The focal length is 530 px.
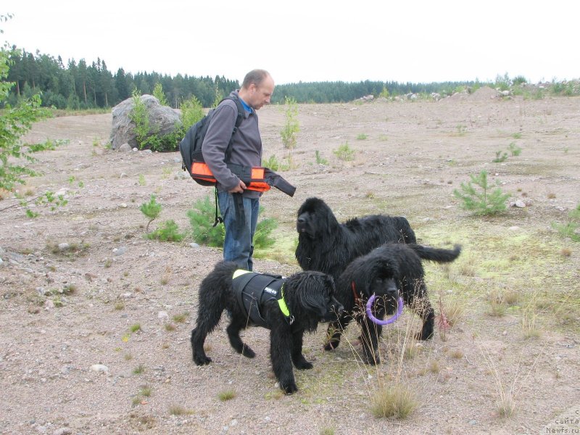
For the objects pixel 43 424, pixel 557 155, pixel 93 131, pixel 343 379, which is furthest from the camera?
pixel 93 131

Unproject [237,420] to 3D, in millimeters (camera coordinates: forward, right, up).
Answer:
(3924, -389, -1506)

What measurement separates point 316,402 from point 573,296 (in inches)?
136

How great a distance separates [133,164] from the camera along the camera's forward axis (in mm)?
18844

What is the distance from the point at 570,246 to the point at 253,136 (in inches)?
201

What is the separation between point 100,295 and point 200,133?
8.16ft

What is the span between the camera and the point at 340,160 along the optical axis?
1759 centimetres

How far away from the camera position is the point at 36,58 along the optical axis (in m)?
63.8

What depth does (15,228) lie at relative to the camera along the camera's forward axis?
955 centimetres

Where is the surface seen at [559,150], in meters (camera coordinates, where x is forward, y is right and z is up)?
(16.27, 8.27, 2.06)

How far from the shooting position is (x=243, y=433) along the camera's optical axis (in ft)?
12.4

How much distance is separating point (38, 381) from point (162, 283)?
244 centimetres

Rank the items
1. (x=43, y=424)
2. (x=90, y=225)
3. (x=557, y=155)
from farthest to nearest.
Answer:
(x=557, y=155)
(x=90, y=225)
(x=43, y=424)

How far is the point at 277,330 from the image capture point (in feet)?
14.2

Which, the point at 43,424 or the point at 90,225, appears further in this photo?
the point at 90,225

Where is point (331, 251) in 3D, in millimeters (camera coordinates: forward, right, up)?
(5848, 460, -380)

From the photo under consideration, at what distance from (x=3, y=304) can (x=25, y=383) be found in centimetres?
168

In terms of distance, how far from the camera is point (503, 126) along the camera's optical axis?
23953 mm

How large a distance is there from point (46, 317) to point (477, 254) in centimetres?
570

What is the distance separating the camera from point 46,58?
67.1 m

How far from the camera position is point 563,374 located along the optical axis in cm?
434

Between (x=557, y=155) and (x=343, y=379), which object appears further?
(x=557, y=155)

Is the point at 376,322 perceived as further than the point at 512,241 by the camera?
No
